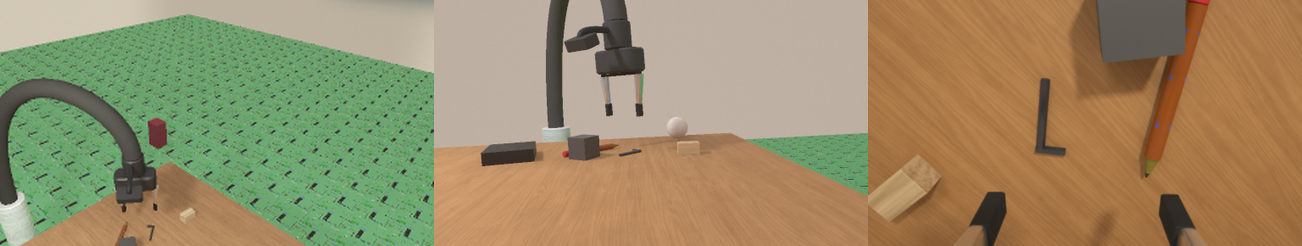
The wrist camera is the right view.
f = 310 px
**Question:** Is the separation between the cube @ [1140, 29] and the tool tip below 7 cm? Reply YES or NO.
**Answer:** NO

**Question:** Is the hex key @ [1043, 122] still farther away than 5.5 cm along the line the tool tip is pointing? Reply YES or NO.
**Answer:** YES

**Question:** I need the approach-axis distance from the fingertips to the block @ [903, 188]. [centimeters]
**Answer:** 5.7 cm

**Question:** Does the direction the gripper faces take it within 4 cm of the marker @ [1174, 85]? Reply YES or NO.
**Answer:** NO

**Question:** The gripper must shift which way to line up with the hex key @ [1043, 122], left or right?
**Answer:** left

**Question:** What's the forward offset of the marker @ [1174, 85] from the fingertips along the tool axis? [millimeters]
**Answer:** 63 mm

